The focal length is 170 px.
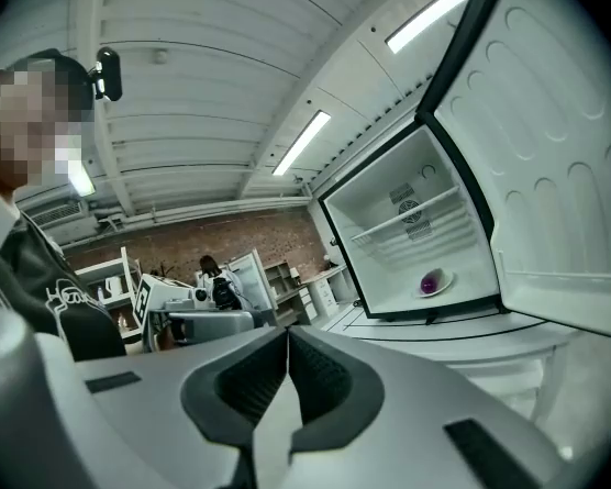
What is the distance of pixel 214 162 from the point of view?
6.979 feet

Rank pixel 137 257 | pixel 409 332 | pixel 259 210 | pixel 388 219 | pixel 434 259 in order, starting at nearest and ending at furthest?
pixel 409 332 → pixel 434 259 → pixel 388 219 → pixel 137 257 → pixel 259 210

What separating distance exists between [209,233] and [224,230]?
0.998ft

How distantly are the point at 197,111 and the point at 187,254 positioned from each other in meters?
2.134

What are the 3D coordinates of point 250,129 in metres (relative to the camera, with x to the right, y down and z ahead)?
(-0.702, -1.531, 1.873)

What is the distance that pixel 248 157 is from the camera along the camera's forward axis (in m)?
2.390

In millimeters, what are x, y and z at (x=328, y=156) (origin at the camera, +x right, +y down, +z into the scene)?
(489, -1825, 3251)

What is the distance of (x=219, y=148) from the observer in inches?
76.37

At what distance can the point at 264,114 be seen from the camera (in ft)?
5.735

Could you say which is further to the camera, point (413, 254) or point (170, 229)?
point (170, 229)

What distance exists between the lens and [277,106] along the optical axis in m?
1.697

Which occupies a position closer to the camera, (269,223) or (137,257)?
(137,257)

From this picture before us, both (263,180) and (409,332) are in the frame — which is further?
(263,180)

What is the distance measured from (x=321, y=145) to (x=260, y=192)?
1528 mm

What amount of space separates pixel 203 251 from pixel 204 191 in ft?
3.498

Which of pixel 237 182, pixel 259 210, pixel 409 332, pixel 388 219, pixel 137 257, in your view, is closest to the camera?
pixel 409 332

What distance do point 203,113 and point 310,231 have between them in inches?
131.77

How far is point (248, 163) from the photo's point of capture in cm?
251.0

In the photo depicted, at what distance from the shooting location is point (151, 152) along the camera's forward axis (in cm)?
136.0

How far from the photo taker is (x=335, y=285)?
141.85 inches

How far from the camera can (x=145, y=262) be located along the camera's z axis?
1942 millimetres

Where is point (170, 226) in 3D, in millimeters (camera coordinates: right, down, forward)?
(-2306, -317, 2344)

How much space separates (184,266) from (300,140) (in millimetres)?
2610
